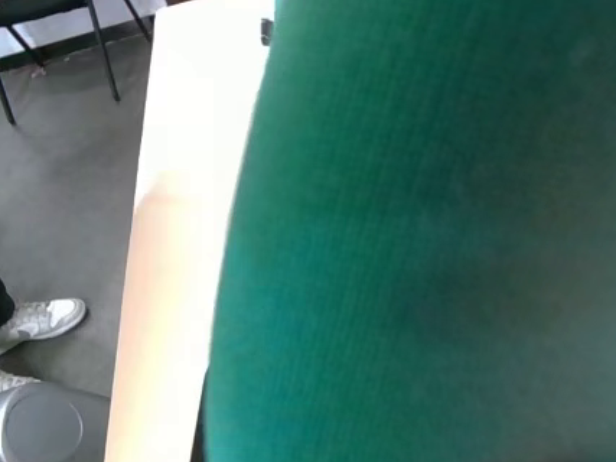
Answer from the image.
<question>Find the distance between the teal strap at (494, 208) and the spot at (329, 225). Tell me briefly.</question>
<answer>Looks like 18 mm.</answer>
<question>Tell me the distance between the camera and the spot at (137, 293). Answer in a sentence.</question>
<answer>It's roughly 385 mm from the lens.</answer>
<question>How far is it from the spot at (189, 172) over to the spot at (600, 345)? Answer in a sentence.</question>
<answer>It's about 412 mm.</answer>
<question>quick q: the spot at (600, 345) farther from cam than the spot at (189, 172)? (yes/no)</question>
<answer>No</answer>
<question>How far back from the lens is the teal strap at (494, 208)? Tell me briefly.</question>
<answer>50 mm from the camera.</answer>
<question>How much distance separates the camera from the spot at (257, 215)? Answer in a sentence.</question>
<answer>That's 67 mm.</answer>
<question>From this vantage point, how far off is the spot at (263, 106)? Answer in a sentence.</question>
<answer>It's 60 mm away.</answer>
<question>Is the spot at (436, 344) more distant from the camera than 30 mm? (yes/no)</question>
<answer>Yes</answer>
